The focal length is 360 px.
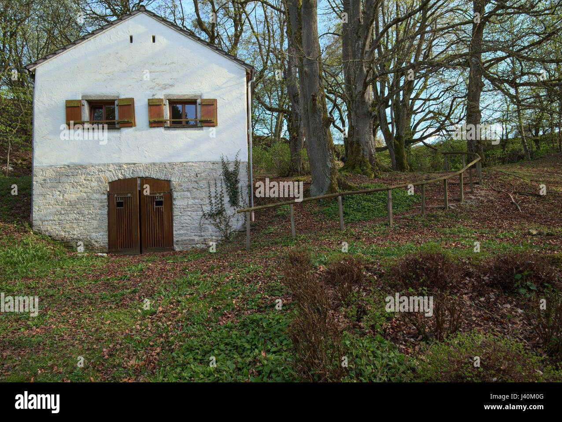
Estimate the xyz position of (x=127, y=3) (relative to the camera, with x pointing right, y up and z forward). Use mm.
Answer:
(-7549, 10231, 17854)

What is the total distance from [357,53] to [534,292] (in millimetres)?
11396

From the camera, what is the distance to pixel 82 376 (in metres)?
4.26

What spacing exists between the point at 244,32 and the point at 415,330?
62.7 ft

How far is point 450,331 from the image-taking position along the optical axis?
13.9ft

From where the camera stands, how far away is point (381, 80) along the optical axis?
18025mm

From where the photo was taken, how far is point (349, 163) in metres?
15.0

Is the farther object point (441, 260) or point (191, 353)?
point (441, 260)

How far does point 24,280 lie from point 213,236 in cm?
520

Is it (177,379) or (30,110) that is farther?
(30,110)

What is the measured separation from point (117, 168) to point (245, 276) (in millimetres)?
7184

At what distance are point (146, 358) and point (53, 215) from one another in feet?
29.8

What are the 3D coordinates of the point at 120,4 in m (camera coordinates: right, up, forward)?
(-7.90, 10.17, 17.82)

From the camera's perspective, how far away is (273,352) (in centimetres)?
435

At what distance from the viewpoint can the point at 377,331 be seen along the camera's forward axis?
4.56 metres

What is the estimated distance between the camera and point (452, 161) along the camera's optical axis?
20.9 m

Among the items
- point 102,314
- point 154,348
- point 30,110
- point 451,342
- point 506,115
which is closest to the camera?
point 451,342

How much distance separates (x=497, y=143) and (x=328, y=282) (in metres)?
19.5

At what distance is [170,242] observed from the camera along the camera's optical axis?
38.4ft

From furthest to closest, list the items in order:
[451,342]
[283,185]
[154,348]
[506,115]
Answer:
1. [283,185]
2. [506,115]
3. [154,348]
4. [451,342]

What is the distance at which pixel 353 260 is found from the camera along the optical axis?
593 cm

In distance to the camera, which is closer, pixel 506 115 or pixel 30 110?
pixel 506 115

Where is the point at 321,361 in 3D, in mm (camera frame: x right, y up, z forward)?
(402, -1499, 3621)
